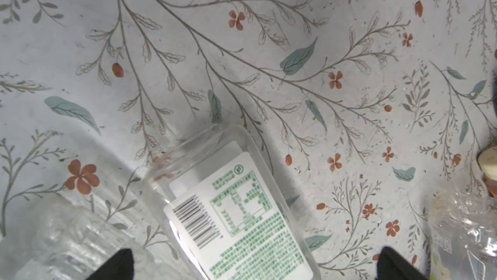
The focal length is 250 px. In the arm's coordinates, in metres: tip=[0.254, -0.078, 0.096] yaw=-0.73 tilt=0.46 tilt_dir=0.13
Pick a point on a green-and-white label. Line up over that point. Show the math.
Green-and-white label: pixel (228, 223)
Going straight down, the gripper lands at: (225, 210)
Offset right in the image: about 0.001 m
Offset up in the image: about -0.007 m
Image right, in the arm's axes = (cos(yaw), sin(yaw)) = (cos(-0.73), sin(-0.73)) = (0.745, -0.667)
Image up, in the arm's axes = (-sin(yaw), cos(yaw)) = (0.667, 0.745)
Move = offset right * image right + offset up * image up = 0.001 * (0.745, -0.667) + (-0.007) * (0.667, 0.745) = (-0.004, -0.006) m
Target = tip + move = (0.254, -0.078) + (-0.004, -0.006) = (0.250, -0.084) m
Distance to move = sqrt((-0.004)^2 + (-0.006)^2) = 0.007 m
Lined up already (within 0.02 m)? 0.007 < 0.02, so yes
